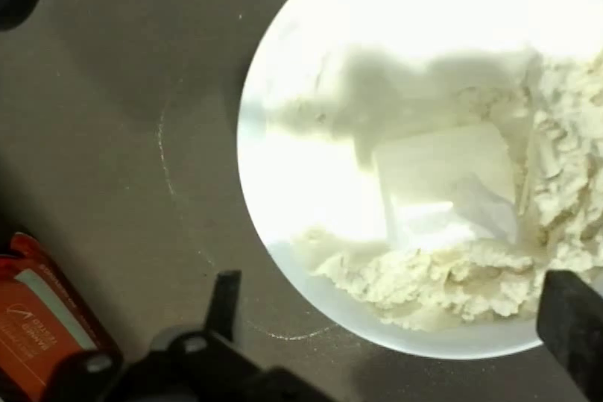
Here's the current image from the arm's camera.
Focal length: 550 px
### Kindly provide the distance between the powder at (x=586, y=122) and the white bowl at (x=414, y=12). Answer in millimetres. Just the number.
70

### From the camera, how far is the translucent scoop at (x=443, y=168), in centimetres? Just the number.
20.6

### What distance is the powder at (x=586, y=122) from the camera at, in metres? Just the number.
0.184

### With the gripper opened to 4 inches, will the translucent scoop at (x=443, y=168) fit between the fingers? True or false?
true

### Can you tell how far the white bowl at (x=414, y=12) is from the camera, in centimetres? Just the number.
19.5

